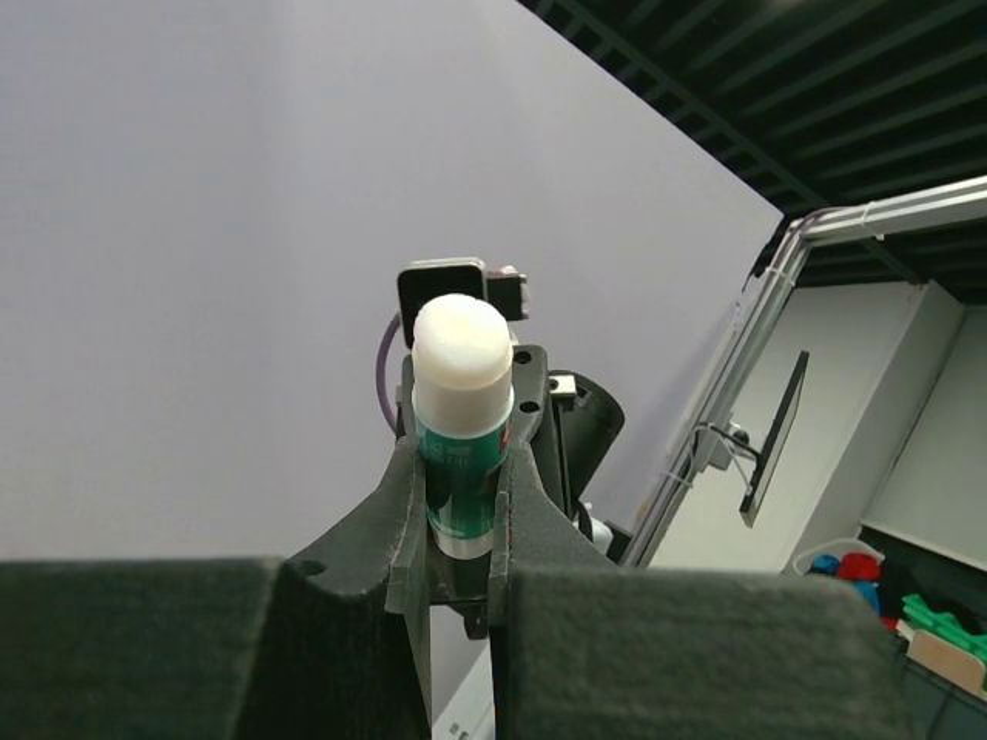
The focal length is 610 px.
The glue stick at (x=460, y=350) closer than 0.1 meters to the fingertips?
Yes
